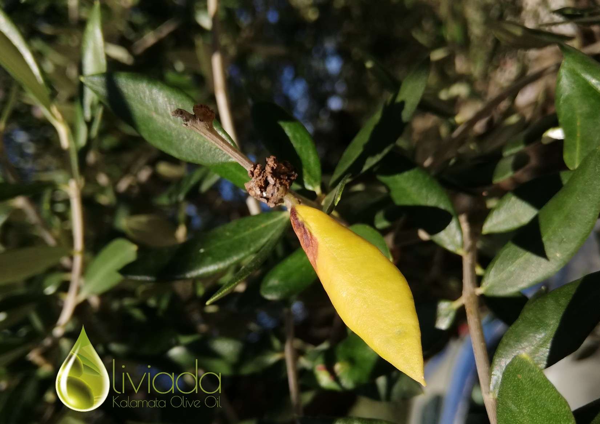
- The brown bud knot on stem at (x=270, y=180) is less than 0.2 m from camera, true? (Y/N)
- Y
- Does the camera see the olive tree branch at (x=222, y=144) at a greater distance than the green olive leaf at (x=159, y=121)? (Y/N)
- N
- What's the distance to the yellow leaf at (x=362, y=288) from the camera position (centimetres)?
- 12.9 cm
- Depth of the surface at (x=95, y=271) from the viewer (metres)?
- 0.214 m
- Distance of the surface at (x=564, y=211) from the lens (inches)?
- 5.8 in
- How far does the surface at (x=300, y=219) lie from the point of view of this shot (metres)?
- 0.141 m
